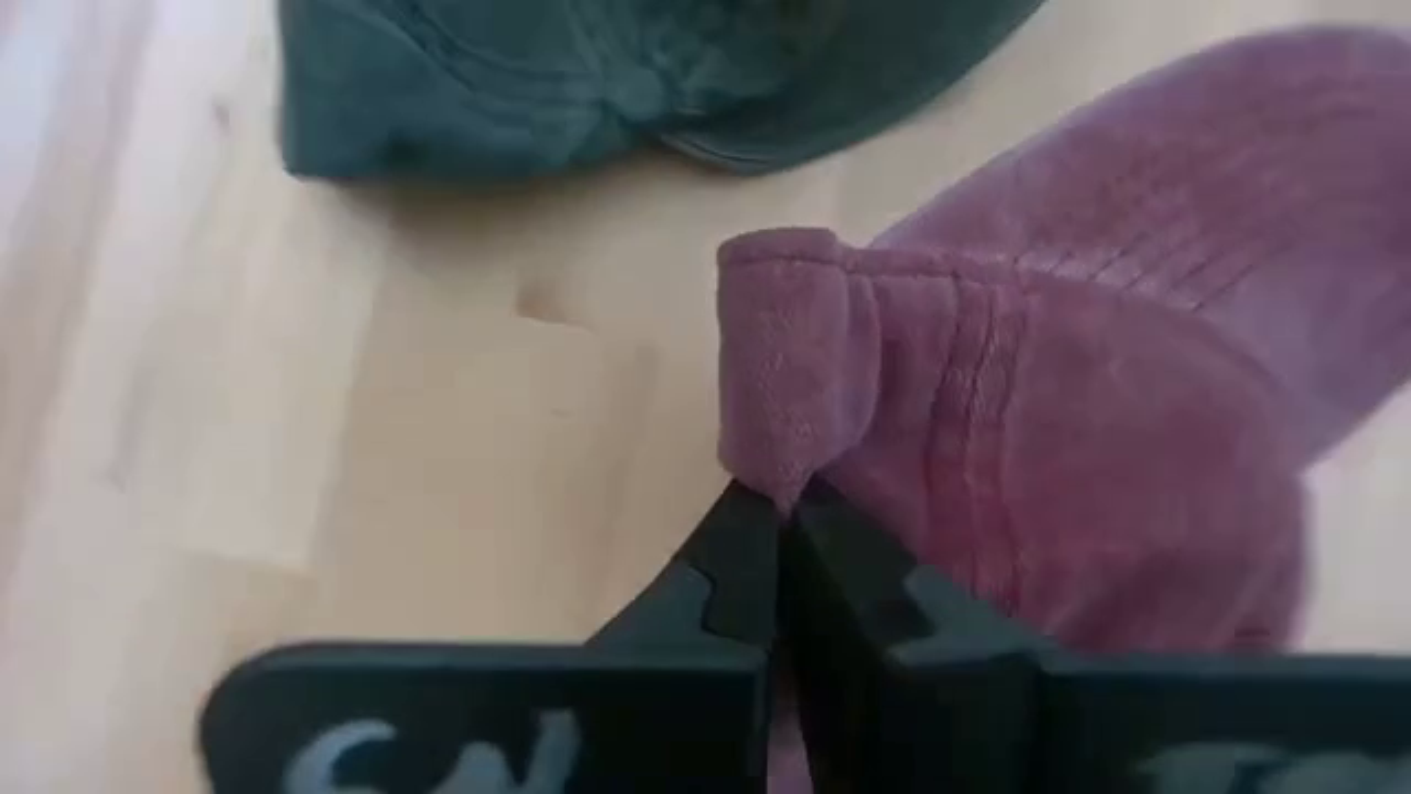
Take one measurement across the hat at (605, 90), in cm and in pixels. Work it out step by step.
True size ≈ 19.2 cm
Endpoints: (285, 90), (942, 90)
Size in pixels = 942 − 285 = 657 px
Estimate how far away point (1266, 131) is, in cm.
16.3
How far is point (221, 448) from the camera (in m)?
0.225
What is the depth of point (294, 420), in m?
0.226
